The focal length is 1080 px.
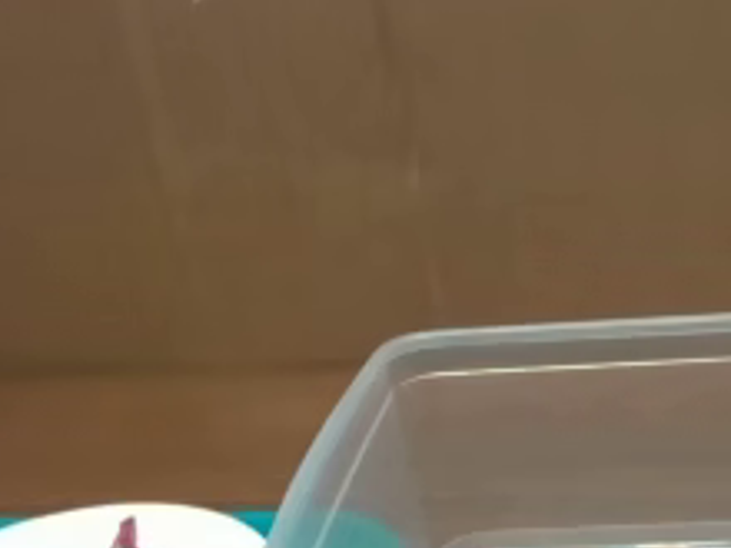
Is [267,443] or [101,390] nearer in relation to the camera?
[267,443]

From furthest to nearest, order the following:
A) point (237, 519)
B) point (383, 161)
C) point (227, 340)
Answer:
point (227, 340) → point (383, 161) → point (237, 519)

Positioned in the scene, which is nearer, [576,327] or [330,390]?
[576,327]

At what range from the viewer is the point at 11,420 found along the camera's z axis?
67.4 cm

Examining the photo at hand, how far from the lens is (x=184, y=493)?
549 mm

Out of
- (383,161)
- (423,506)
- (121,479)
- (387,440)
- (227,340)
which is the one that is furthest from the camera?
(227,340)

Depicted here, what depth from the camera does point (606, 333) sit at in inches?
15.26

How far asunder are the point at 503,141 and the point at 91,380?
12.16 inches

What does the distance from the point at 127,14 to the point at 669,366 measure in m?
0.381

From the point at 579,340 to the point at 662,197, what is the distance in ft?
0.719

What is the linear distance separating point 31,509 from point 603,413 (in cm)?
30.8

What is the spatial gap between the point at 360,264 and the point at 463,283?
6.2cm

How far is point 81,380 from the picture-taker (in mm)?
715

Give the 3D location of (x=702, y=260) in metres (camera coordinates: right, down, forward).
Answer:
(0.188, -0.008, 0.585)

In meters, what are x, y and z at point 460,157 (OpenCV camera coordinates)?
(0.054, -0.063, 0.603)

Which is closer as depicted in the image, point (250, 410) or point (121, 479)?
point (121, 479)

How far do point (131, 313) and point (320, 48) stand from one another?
21.1cm

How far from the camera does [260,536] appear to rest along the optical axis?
463 millimetres

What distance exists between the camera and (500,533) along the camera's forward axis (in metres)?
0.429

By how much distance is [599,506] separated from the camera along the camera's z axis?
0.416 metres

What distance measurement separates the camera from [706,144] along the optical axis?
56.4 cm

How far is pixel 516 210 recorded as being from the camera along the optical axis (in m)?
0.605

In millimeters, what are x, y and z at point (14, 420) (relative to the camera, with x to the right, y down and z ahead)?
(-207, 89, 673)
